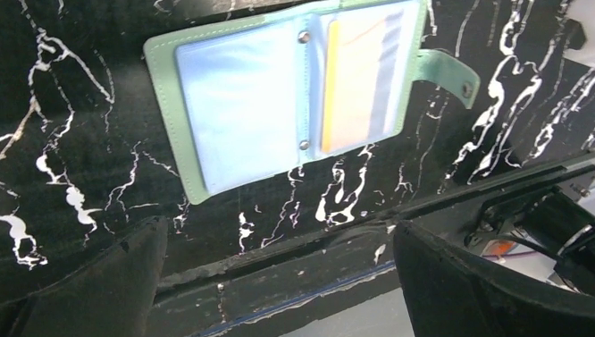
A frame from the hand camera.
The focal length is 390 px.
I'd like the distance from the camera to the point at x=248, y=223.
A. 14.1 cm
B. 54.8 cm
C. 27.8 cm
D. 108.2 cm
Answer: C.
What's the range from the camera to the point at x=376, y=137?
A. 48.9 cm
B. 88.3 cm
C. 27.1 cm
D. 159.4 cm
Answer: C.
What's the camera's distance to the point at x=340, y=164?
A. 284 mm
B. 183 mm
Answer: A.
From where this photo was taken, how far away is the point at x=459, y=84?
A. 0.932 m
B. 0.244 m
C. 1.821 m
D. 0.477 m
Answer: B.
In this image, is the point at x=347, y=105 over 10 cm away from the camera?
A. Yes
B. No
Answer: A.
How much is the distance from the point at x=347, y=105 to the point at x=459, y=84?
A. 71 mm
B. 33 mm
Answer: A.
